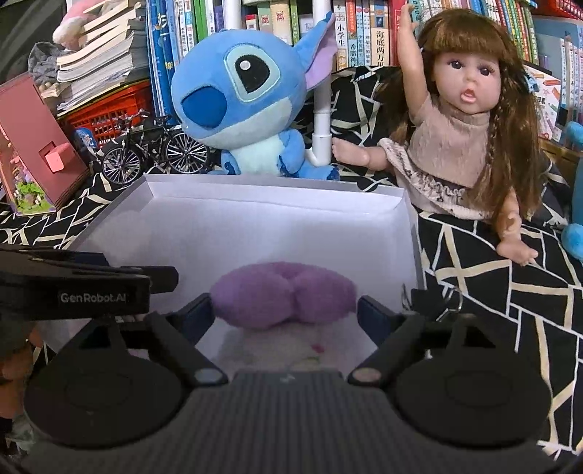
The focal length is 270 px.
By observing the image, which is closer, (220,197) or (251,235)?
(251,235)

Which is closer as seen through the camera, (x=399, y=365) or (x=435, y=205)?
(x=399, y=365)

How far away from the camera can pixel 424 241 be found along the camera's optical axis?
0.23 metres

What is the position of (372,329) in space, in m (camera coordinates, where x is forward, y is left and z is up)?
(0.111, -0.037, -0.043)

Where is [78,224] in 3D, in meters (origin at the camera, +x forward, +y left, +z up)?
(0.283, 0.281, 0.011)

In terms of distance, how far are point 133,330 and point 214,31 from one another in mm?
371

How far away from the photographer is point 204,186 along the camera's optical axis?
0.28 meters

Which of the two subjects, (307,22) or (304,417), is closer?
(304,417)

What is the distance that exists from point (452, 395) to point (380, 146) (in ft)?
0.95

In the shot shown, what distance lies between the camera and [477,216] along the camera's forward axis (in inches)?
8.88

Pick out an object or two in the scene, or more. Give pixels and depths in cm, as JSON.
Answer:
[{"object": "fluffy purple plush toy", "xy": [284, 301], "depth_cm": 12.9}, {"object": "white cardboard box", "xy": [219, 215], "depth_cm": 26.6}]

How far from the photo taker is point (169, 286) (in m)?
0.17

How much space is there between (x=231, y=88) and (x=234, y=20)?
15.0 centimetres

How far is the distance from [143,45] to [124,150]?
161mm

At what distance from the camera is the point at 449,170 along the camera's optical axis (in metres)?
0.23

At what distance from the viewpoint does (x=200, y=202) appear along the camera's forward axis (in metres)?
0.29

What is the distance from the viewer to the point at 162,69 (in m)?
0.31

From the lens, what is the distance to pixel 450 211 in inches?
9.17
